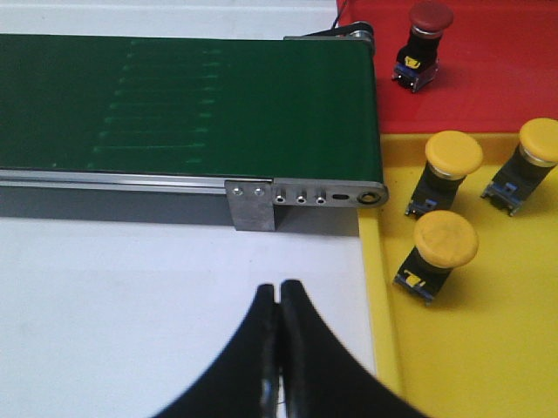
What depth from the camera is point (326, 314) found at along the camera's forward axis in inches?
12.53

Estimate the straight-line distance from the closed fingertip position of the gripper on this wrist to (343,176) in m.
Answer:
0.192

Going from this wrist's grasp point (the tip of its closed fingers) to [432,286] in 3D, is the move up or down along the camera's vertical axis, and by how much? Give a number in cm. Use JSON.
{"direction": "down", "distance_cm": 2.6}

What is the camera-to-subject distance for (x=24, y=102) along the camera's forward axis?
1.122 feet

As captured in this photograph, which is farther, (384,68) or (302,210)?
(384,68)

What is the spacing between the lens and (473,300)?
12.44 inches

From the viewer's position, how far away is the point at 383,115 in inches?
16.40

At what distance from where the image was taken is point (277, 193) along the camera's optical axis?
1.000ft

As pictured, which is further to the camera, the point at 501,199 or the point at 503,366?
the point at 501,199

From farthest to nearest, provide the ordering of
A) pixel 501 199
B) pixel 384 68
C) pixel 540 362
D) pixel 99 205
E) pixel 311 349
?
pixel 384 68 > pixel 99 205 > pixel 501 199 > pixel 540 362 > pixel 311 349

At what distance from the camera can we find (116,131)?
324 mm

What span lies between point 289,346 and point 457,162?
244mm

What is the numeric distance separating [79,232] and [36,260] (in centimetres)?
3.8

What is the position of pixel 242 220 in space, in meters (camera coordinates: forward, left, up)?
(0.343, 0.027, -0.017)

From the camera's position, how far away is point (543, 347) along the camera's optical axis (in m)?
0.296

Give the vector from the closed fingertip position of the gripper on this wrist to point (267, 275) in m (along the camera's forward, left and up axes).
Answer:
(0.220, 0.010, -0.028)

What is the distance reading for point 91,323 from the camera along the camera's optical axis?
319 millimetres

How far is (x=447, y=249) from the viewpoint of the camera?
0.258m

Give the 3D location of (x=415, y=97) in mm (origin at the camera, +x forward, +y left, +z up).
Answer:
(428, -138, 101)

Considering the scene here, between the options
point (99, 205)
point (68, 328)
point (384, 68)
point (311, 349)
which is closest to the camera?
point (311, 349)

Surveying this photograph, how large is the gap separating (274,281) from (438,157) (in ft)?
0.495

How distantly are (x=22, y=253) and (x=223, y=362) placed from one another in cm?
34.0

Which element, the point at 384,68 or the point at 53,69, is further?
the point at 384,68

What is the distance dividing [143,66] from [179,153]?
100 mm

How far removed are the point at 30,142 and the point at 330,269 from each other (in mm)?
246

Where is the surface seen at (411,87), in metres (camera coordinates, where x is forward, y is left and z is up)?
(0.425, -0.134, 0.110)

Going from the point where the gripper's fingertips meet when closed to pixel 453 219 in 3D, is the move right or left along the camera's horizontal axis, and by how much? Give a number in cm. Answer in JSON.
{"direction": "right", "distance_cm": 10.8}
